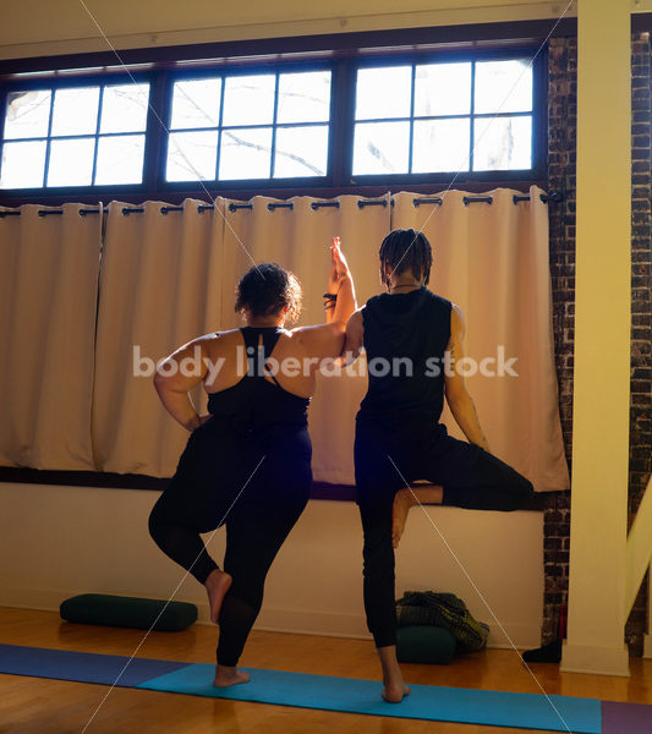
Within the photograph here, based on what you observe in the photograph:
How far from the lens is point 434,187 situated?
438 centimetres

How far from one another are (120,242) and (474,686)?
3.09 m

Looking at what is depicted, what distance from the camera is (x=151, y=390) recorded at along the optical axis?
4504 millimetres

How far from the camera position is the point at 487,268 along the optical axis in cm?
423

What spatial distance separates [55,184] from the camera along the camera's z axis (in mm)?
5043

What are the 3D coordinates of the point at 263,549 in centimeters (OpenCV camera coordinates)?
(-22, 65, 282)

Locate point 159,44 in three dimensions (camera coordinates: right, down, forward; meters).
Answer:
(-1.01, -1.96, 4.84)

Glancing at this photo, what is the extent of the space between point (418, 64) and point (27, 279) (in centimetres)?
265

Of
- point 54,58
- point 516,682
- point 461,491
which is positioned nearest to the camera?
point 461,491

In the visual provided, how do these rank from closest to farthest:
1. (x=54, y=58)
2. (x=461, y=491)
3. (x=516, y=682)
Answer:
(x=461, y=491) → (x=516, y=682) → (x=54, y=58)

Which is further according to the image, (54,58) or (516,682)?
(54,58)

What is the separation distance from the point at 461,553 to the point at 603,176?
78.4 inches

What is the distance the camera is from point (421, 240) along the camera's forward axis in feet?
9.42

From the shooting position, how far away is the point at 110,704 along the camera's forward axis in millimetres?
2621

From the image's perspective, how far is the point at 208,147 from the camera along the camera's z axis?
15.8ft

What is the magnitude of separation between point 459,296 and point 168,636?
89.6 inches

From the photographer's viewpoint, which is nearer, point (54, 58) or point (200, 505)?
point (200, 505)

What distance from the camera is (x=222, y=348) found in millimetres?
2885

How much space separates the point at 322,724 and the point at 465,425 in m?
1.10

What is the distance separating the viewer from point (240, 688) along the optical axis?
2.92 meters

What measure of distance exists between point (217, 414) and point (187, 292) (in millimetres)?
1786

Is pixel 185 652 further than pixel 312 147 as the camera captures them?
No

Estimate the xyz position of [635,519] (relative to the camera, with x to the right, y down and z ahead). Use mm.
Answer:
(1438, 707, 3699)
